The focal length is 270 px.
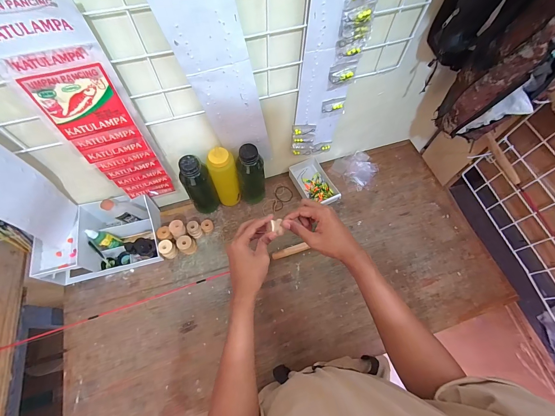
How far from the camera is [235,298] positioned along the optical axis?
1.365ft

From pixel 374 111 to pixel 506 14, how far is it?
0.908 ft

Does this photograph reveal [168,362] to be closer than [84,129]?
No

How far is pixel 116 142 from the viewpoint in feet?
1.469

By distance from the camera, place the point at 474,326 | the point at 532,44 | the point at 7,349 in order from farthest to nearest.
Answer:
1. the point at 474,326
2. the point at 7,349
3. the point at 532,44

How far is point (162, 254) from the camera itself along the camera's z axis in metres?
0.630

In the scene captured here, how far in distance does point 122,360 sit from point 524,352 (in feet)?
3.191

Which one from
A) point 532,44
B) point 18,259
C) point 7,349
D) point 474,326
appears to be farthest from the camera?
point 474,326

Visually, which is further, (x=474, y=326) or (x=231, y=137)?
(x=474, y=326)

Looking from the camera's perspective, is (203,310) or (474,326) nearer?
(203,310)

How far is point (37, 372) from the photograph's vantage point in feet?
3.151

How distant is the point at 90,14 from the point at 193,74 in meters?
0.133

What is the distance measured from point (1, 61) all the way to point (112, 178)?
242mm

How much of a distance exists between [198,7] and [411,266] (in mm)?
654

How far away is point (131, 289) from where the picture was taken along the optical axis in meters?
0.622

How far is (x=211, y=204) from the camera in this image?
2.185 feet

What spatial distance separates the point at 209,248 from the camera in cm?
66.8

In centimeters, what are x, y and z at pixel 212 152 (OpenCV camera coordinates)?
(-13.4, -11.6, 56.1)

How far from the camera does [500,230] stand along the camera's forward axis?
27.19 inches

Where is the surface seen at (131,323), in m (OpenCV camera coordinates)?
(-0.318, 0.251, 0.589)

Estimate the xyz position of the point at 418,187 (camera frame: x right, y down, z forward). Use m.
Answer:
(0.389, -0.056, 0.743)

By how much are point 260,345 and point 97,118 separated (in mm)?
516

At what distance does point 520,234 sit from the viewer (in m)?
0.642
